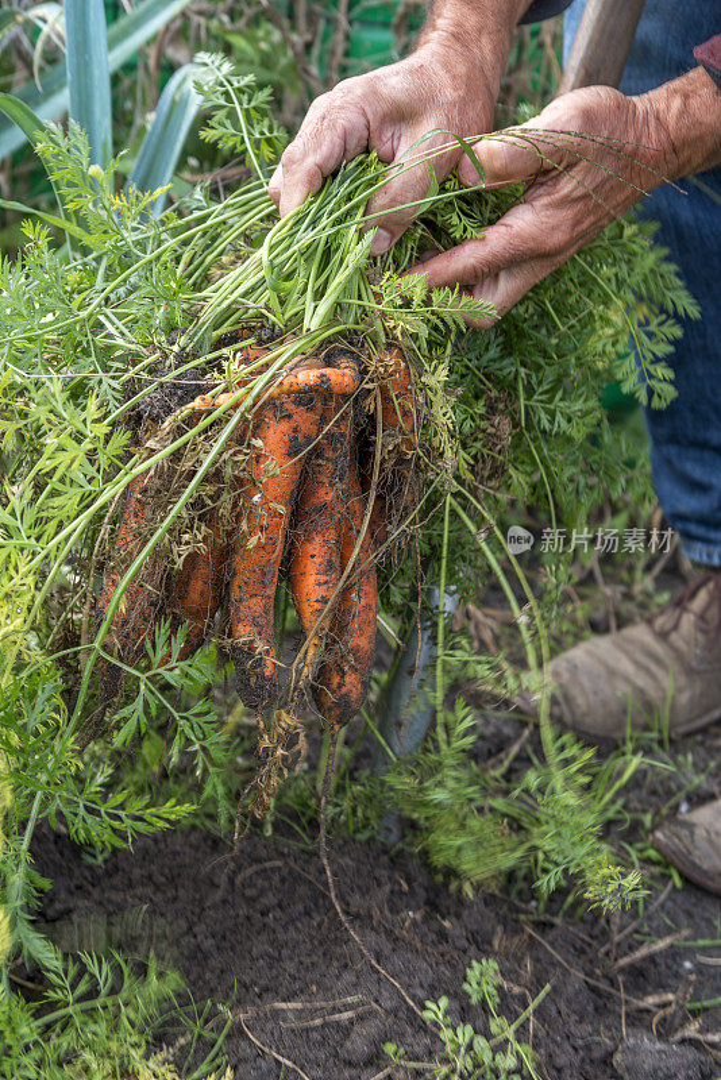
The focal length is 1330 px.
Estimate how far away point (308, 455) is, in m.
0.764
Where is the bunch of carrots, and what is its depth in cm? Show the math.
Position in the image: (278, 531)
Opposite edges: (105, 706), (386, 347)
Span in the image = √((386 − 105)² + (706 − 347)²) = 456 px
Physical span ≈ 26.3 cm
Depth = focal length × physical span / span in the image = 1330 × 26.3 / 456 = 76.7 cm
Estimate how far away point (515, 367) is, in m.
0.857
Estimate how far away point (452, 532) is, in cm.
85.8
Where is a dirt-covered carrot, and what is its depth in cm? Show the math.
Position in the image: (268, 539)
Opposite edges: (243, 701), (289, 398)
Span in the image = √((289 − 243)² + (701 − 398)²) = 306 px
Physical span ≈ 17.4 cm
Depth = focal length × physical span / span in the image = 1330 × 17.4 / 306 = 75.6 cm
